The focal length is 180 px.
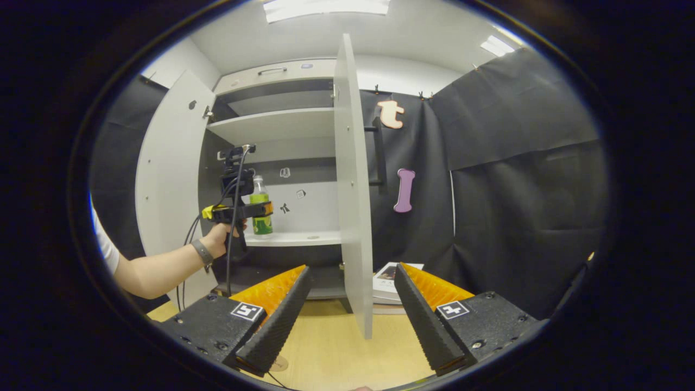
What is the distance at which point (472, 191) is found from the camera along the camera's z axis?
32.99 inches

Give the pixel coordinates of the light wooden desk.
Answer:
(336, 348)

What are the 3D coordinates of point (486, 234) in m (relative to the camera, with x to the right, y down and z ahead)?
(0.777, 0.226, 0.744)

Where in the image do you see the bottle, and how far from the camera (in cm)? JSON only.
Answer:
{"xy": [262, 226], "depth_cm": 48.7}

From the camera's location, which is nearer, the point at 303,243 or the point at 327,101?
the point at 303,243

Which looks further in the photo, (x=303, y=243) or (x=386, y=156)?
(x=386, y=156)

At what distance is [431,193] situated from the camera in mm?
1024

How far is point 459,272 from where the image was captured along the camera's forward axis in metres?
0.904

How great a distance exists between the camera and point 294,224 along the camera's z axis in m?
0.764

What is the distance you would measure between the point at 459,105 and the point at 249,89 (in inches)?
46.57

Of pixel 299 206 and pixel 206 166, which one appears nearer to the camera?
pixel 206 166

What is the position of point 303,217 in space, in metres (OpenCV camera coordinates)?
(-0.205, 0.092, 0.771)

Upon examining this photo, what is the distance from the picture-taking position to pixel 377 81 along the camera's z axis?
112.9cm

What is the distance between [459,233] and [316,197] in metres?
0.908

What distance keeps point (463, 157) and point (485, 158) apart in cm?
16.3

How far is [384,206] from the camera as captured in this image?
1019 mm

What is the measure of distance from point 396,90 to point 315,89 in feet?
3.100

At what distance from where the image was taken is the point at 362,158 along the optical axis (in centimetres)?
22.3

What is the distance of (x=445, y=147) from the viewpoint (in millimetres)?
1010
